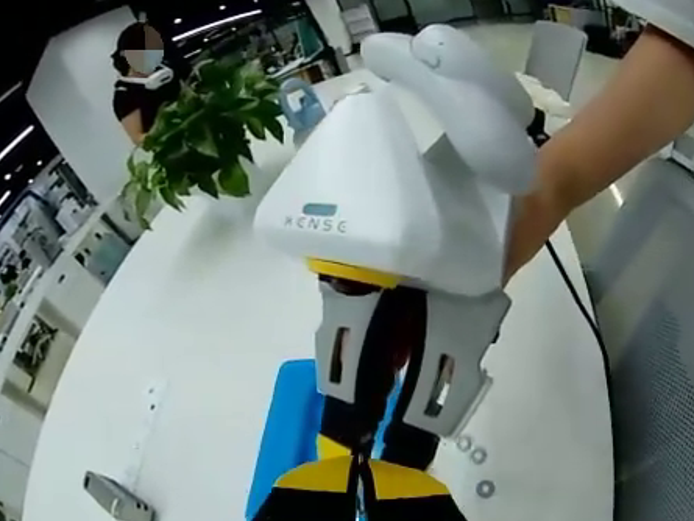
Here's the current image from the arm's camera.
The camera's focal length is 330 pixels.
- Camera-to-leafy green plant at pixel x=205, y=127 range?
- Roughly 49.8 cm from the viewpoint.
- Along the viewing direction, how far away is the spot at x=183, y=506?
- Depth: 28.3 cm.
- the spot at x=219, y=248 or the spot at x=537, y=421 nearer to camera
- It's the spot at x=537, y=421.
